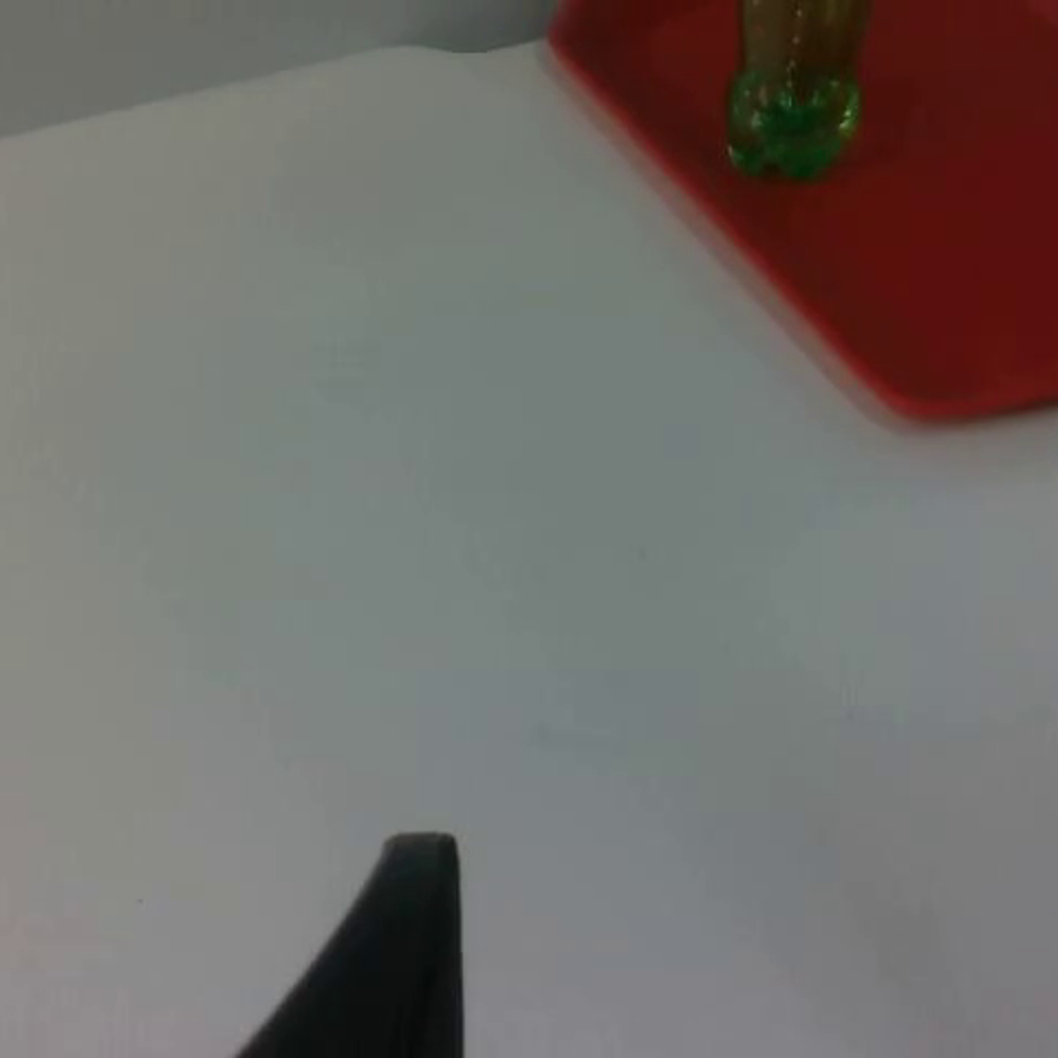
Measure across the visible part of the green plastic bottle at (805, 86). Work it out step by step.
Physical size ≈ 5.7 cm
Edge pixels: (732, 81), (857, 91)
Size in the image = √((857 − 732)² + (91 − 81)²) = 125 px
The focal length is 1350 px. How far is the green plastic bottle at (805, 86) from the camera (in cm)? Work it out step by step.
Distance = focal length × physical size ÷ size in the image = 1350 × 5.7 ÷ 125 = 61.6 cm
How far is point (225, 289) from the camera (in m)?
0.62
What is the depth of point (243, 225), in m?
0.65
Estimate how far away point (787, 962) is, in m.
0.40
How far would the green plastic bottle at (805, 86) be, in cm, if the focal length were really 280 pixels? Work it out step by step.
Distance = focal length × physical size ÷ size in the image = 280 × 5.7 ÷ 125 = 12.8 cm
